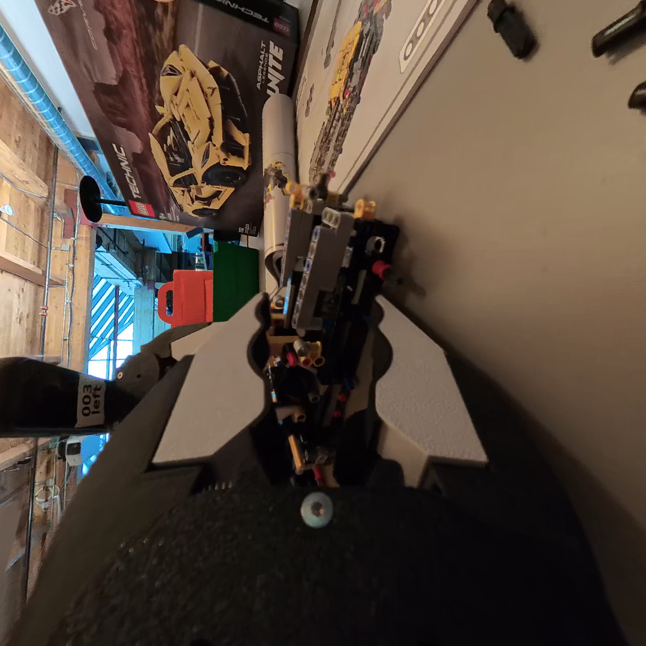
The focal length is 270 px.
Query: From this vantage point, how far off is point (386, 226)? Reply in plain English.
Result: I'd say 5.2 inches.
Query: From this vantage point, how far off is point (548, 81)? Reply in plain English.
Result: I'd say 3.0 inches.
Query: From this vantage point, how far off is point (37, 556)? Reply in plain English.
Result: I'd say 143.8 inches.
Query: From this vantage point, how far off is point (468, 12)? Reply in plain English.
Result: I'd say 3.9 inches.
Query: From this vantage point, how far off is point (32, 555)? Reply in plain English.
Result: I'd say 142.6 inches.
